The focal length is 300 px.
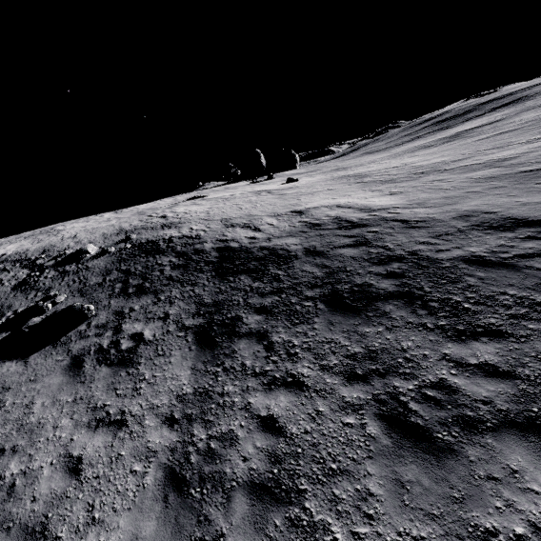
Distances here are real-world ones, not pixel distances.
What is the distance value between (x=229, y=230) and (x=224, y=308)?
8420 mm

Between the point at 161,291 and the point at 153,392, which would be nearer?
the point at 153,392

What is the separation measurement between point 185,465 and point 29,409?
539cm

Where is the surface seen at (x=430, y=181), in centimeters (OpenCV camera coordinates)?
(955, -537, 1865)

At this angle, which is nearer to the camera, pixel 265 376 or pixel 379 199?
pixel 265 376

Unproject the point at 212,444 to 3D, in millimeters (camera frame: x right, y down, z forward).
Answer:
(-1120, 3339, 5888)

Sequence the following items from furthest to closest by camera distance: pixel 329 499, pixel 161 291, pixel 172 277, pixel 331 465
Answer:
pixel 172 277 > pixel 161 291 > pixel 331 465 > pixel 329 499

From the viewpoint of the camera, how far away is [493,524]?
382 centimetres

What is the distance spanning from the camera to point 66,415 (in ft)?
24.5

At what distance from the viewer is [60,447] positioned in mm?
6624

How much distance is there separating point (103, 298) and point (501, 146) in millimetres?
28809

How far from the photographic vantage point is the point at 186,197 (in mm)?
47259

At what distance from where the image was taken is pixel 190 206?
2865cm

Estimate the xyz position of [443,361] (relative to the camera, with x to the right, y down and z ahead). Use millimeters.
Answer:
(3362, 1770, 6137)

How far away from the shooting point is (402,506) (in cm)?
424

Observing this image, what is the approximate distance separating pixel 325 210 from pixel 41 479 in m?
16.1

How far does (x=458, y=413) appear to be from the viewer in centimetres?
514

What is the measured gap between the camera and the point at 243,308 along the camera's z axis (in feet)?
33.2

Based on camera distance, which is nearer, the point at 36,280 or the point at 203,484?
the point at 203,484

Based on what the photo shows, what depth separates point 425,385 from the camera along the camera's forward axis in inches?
228

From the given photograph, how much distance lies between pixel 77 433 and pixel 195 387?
2.79m

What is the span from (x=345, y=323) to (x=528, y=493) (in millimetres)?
4561

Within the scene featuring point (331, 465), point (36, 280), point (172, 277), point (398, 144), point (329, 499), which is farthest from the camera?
point (398, 144)
